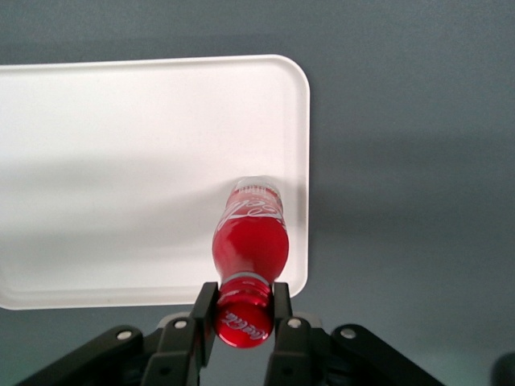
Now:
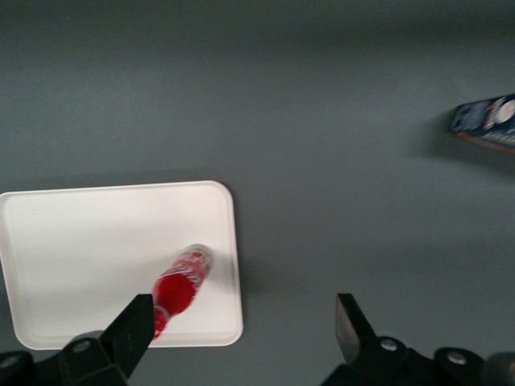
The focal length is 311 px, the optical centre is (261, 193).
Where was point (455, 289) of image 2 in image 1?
out of view
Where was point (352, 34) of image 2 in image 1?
out of view
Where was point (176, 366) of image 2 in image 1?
hidden
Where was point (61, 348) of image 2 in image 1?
[53, 304]
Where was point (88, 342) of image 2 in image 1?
on the gripper
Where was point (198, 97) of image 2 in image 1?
out of view
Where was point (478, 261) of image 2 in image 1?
out of view
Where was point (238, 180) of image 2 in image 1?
[320, 54]
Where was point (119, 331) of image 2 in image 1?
on the gripper
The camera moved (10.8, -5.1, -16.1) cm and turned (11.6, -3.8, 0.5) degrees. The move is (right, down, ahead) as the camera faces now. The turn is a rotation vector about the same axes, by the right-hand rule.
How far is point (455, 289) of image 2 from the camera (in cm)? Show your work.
Same point in image 1: out of view, so can't triangulate
Estimated depth ≈ 47.6 cm
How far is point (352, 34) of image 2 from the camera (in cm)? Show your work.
Same point in image 1: out of view, so can't triangulate
Estimated depth ≈ 42.9 cm
